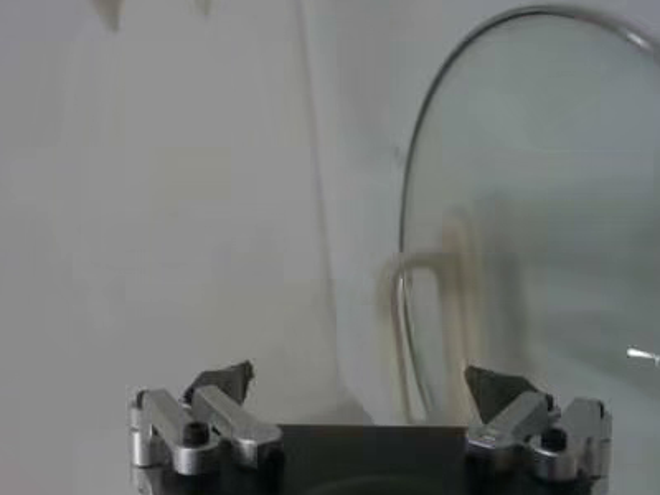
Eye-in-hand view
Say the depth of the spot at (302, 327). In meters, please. 0.678 meters
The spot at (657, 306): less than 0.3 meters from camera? yes
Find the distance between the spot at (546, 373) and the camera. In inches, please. 10.6 inches
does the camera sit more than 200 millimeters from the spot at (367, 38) yes
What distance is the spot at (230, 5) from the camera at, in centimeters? 62.5 centimeters
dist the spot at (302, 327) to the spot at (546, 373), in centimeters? 43.4 centimeters
